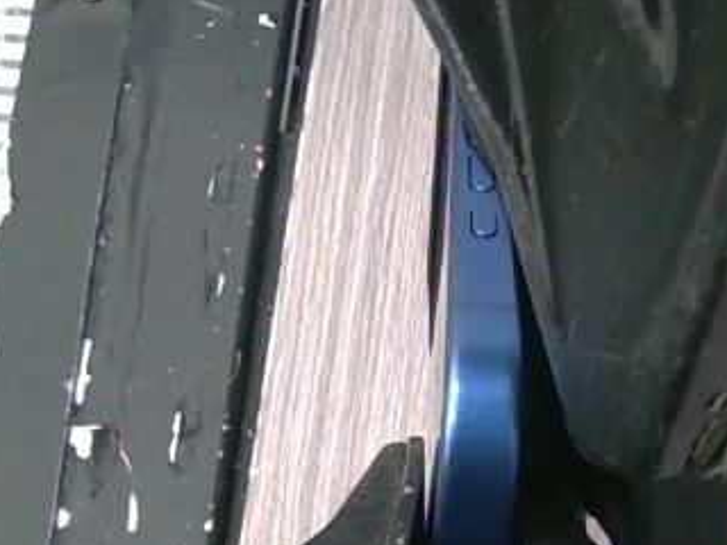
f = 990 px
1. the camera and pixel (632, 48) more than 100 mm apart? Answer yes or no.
No.
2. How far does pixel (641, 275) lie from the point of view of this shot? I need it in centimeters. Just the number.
7.0
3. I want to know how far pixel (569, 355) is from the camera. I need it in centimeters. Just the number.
8.4
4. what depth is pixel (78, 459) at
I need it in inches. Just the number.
15.1
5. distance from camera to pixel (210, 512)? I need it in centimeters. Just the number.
37.1
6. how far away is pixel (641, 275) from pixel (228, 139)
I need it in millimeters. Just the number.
336
